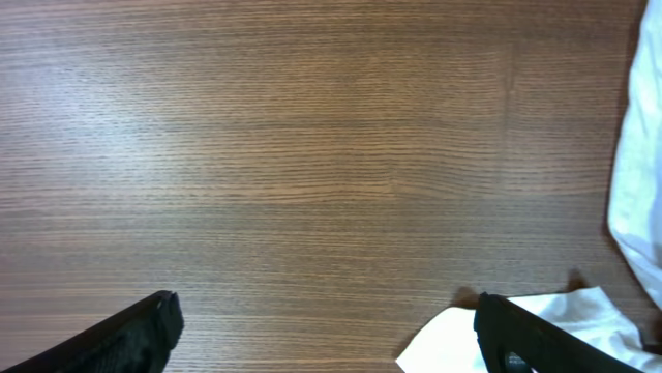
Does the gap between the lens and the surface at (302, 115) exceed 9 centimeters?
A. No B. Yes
B. Yes
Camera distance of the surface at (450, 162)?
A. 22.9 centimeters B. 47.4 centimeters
A. 22.9 centimeters
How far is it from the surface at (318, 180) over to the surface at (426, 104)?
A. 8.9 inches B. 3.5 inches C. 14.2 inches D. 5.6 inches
B. 3.5 inches
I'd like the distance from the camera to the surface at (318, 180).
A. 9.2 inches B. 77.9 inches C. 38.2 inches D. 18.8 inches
A. 9.2 inches
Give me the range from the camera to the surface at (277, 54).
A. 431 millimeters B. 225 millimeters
B. 225 millimeters
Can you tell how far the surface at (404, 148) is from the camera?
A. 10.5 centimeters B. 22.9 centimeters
B. 22.9 centimeters
